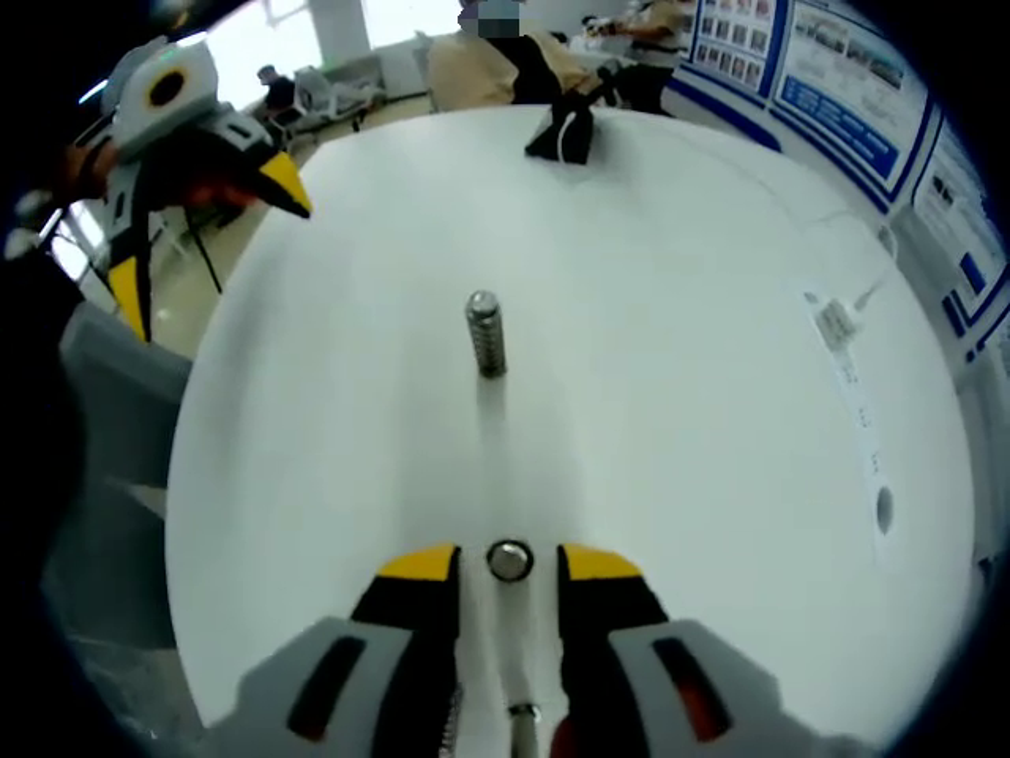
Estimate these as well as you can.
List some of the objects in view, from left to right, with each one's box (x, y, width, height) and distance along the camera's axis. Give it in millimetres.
metal bolt: [466, 291, 41, 88], 134 mm
metal bolt: [486, 540, 47, 43], 92 mm

